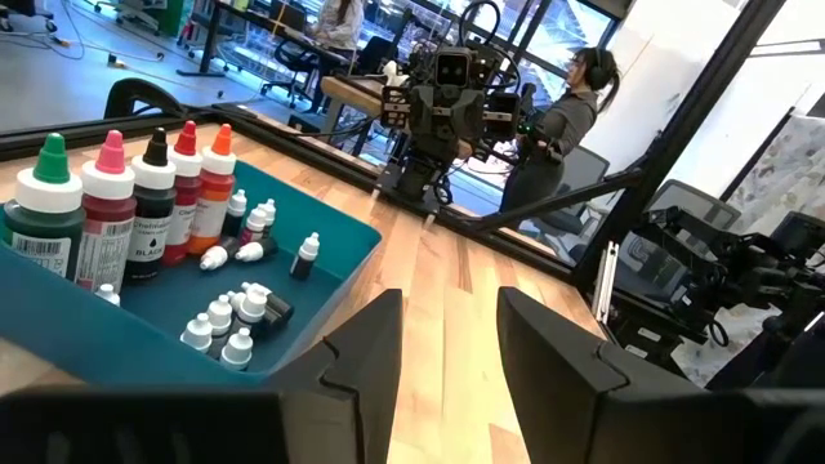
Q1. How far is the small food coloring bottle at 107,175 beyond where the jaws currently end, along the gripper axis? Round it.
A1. Roughly 0.15 meters.

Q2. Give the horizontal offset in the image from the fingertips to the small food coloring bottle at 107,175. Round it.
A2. My estimate is 0.20 meters left.

